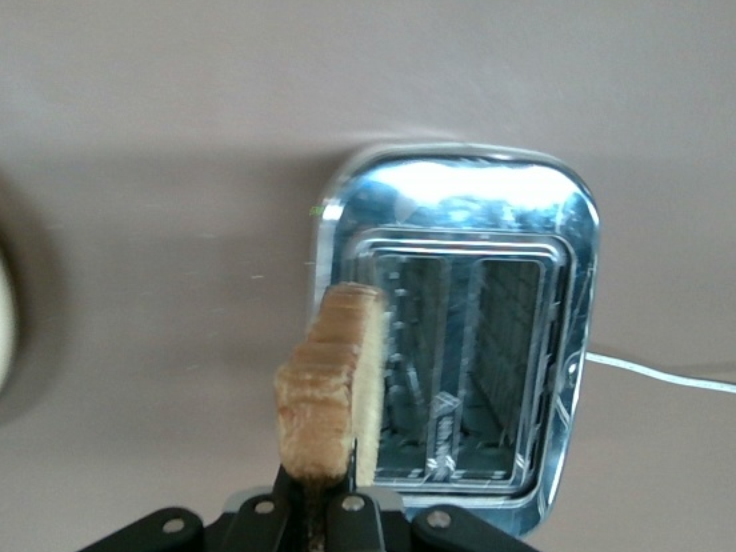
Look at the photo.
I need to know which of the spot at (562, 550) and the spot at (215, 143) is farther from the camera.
spot at (562, 550)
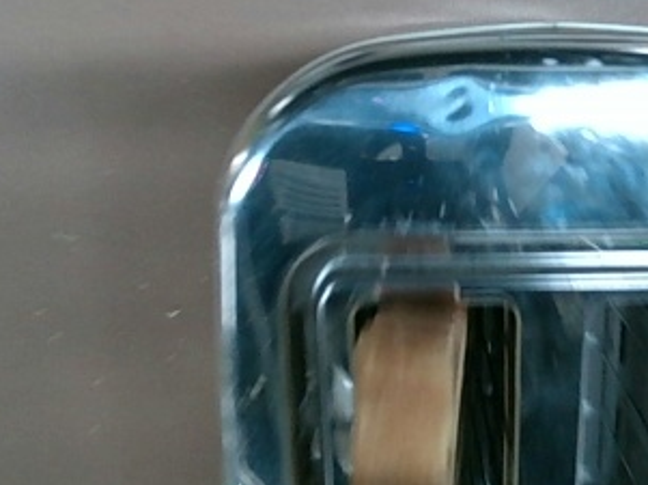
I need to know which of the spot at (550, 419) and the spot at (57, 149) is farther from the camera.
spot at (57, 149)
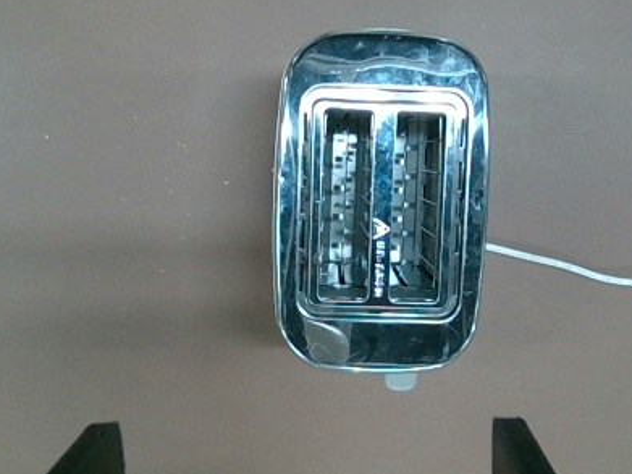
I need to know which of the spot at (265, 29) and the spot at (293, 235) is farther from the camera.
spot at (265, 29)
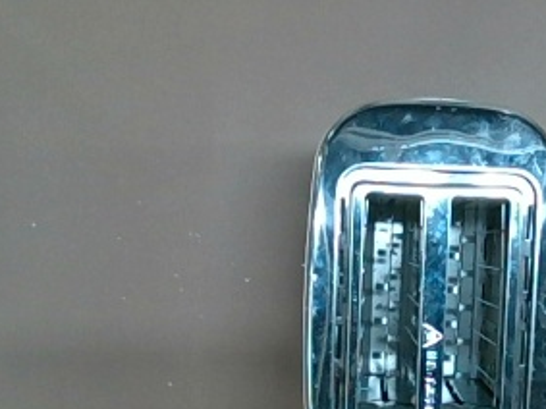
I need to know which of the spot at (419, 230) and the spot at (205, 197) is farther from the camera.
spot at (205, 197)
